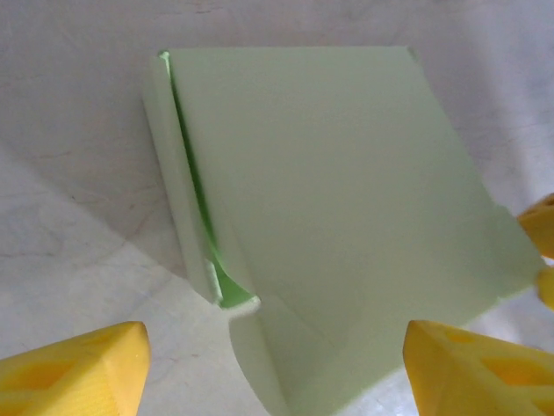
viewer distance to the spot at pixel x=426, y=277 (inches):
5.6
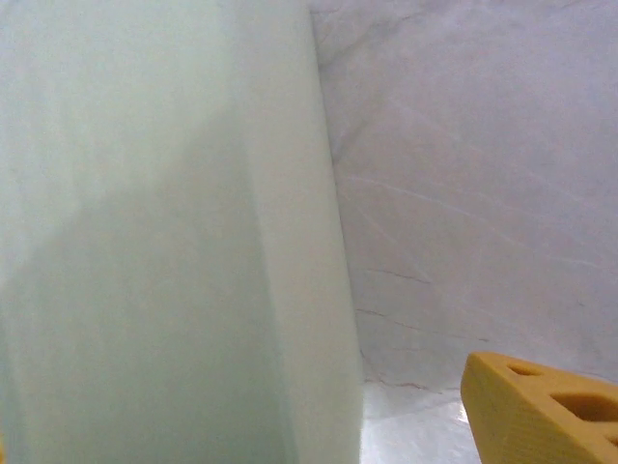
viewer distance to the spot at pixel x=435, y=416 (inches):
5.2
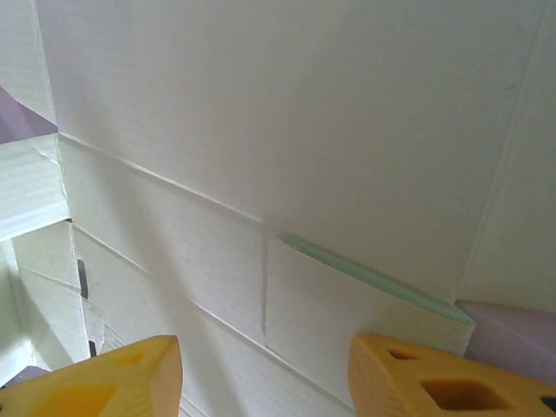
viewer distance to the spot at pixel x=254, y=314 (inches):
4.5
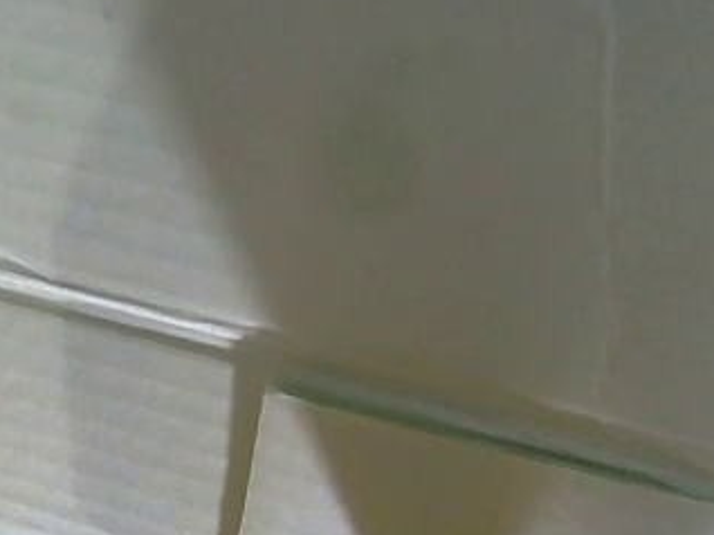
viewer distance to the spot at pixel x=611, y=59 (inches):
2.8
